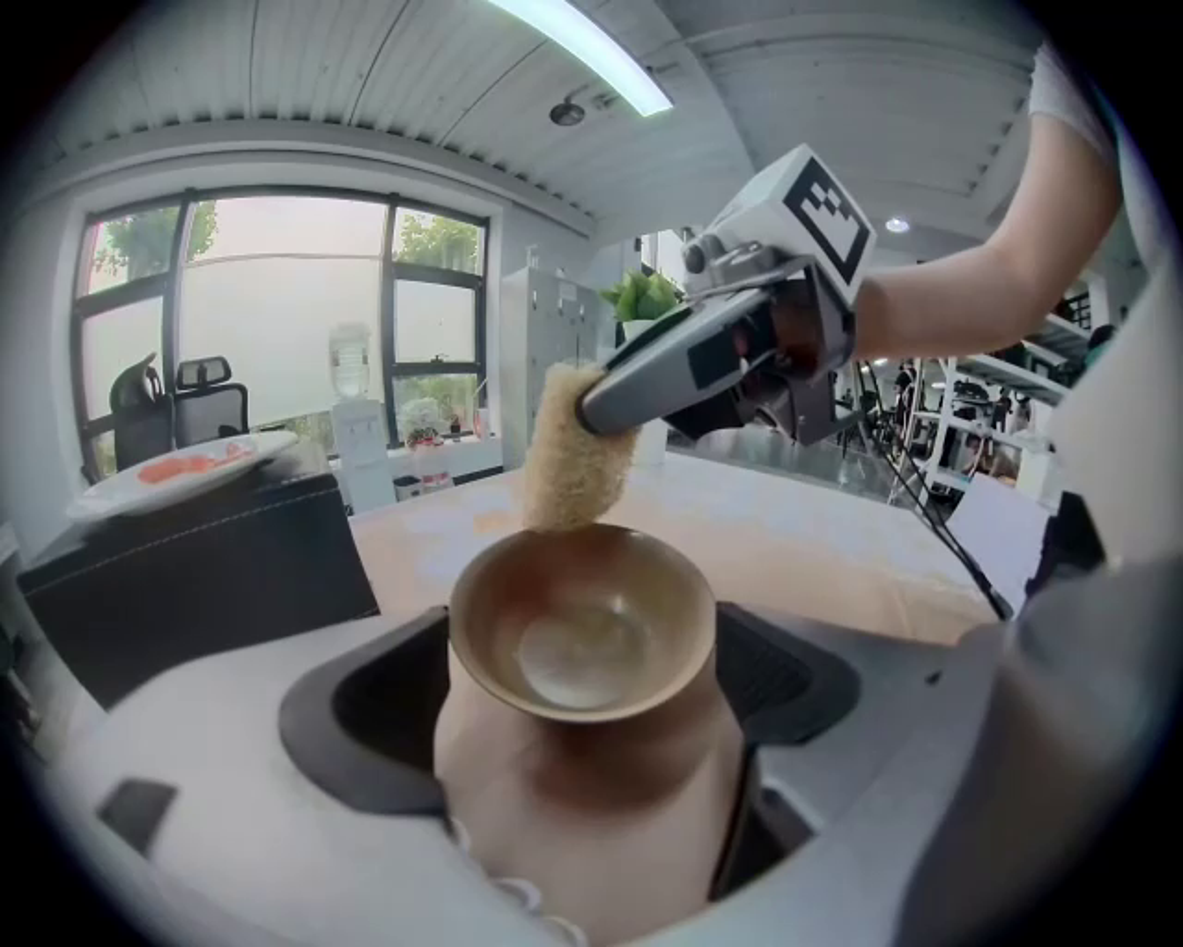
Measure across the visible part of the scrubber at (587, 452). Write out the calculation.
True size ≈ 5.4 cm
Opposite edges: (532, 439), (631, 464)
Apparent size = sqrt((631 - 532)^2 + (464 - 439)^2) = 102 px
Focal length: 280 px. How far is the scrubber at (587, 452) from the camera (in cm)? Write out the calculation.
Depth = focal length * true size / apparent size = 280 * 5.4 / 102 = 14.8 cm
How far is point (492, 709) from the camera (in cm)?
10.6
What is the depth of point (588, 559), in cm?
15.6
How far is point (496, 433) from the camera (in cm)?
263.3
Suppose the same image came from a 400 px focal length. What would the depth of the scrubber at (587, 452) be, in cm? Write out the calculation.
Depth = focal length * true size / apparent size = 400 * 5.4 / 102 = 21.2 cm
